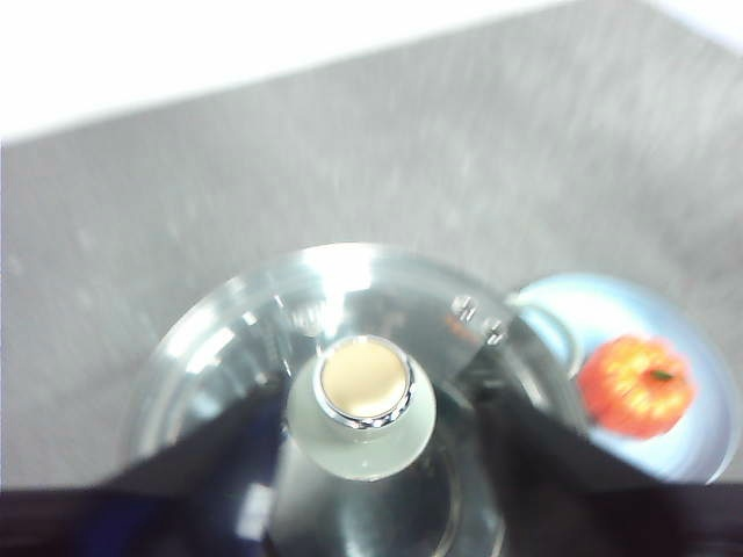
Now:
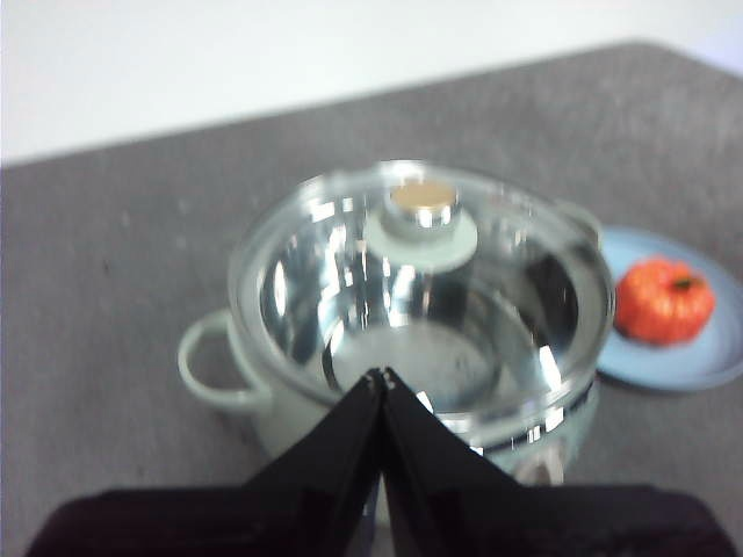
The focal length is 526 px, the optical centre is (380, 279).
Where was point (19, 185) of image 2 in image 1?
out of view
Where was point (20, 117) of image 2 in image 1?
out of view
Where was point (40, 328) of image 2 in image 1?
out of view
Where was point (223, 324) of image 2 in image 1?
hidden
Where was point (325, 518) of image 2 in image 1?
on the gripper
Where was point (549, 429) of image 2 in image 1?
out of view
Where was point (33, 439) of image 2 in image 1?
out of view
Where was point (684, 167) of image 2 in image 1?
[662, 174]
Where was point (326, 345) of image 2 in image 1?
hidden
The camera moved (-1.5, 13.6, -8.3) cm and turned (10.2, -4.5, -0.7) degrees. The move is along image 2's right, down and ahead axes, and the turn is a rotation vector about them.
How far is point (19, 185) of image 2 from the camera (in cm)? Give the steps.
In image 1: out of view, so can't triangulate
Depth by eye ≈ 65.2 cm
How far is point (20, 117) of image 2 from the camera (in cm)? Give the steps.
In image 1: out of view, so can't triangulate
Depth by eye ≈ 66.5 cm
